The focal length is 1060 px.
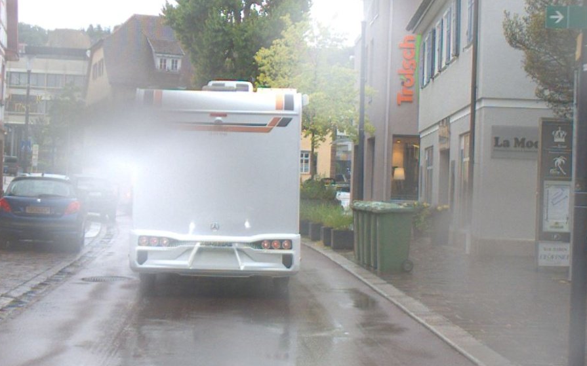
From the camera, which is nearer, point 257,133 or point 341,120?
point 257,133

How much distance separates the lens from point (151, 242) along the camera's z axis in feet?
42.9

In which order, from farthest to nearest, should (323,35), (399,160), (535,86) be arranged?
(399,160) → (323,35) → (535,86)

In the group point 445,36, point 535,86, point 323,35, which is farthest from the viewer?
point 323,35

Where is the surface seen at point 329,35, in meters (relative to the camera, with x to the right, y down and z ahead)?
(1.05, -4.10, 30.86)

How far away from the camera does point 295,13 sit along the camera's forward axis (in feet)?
121

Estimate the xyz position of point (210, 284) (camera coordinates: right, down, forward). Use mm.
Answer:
(-1059, 1233, 13471)

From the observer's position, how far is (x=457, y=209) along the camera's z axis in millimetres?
25445

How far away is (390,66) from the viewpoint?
3859 centimetres

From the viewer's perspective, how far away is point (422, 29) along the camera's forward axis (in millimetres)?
32878

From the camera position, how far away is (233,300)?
50.3 ft

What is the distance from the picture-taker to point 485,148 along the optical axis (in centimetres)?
2189

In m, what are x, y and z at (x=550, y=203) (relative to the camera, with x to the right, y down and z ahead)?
(4.49, 0.34, 18.69)

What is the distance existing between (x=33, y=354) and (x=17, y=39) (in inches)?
1341

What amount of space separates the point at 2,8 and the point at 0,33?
3858 millimetres

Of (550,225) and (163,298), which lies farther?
(550,225)

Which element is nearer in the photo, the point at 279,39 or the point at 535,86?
the point at 535,86

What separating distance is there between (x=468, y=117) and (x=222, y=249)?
11885 mm

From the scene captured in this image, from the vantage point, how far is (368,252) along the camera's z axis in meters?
19.1

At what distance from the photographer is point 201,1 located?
124 ft

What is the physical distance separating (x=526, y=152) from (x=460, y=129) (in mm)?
3757

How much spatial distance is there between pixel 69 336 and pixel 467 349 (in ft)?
12.5

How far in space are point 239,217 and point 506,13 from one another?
10250 millimetres
